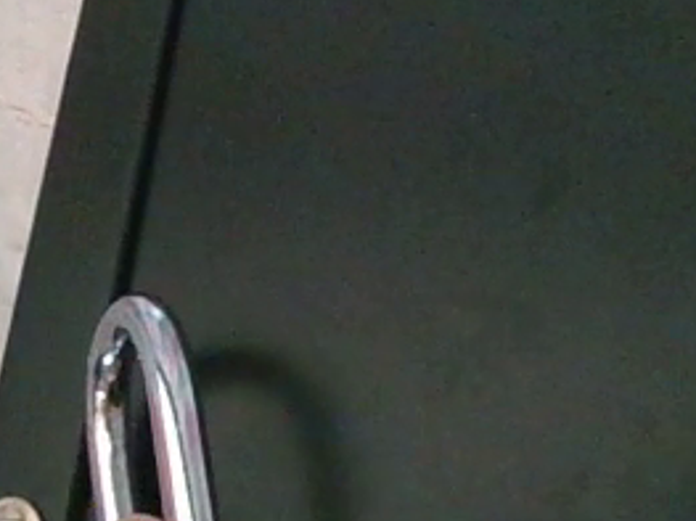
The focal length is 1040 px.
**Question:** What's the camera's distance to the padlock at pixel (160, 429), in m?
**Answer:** approx. 0.103 m

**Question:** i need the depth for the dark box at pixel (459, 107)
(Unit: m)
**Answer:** approx. 0.121 m

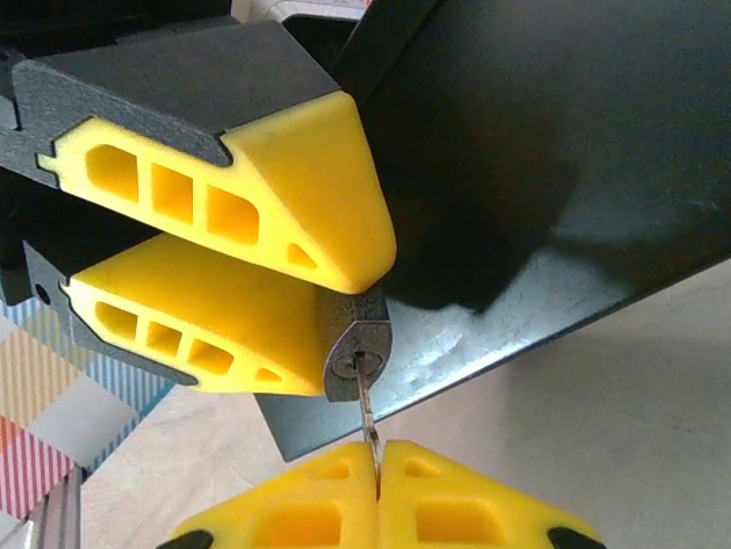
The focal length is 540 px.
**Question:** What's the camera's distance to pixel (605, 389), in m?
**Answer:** approx. 0.261 m

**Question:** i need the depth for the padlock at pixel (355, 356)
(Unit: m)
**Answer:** approx. 0.110 m

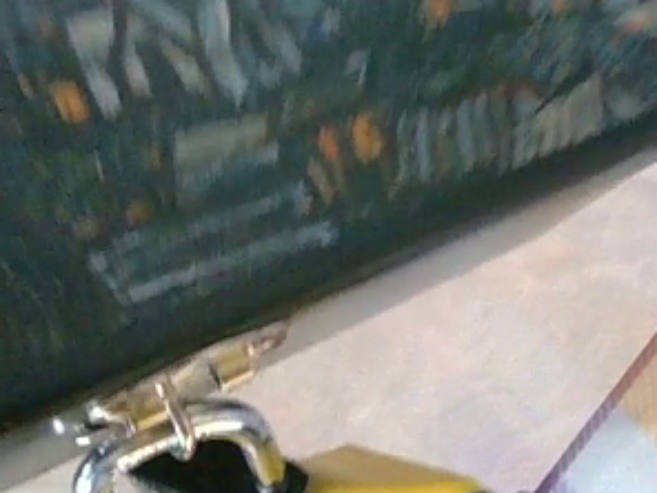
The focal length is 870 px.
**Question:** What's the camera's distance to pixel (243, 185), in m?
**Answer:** approx. 0.095 m

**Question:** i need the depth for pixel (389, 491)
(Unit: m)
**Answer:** approx. 0.157 m

